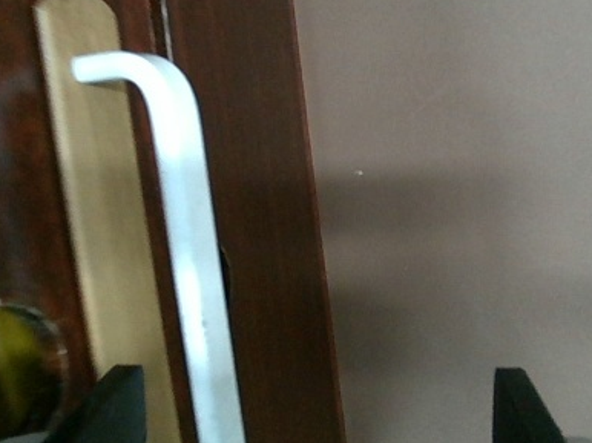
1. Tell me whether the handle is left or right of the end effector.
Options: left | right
left
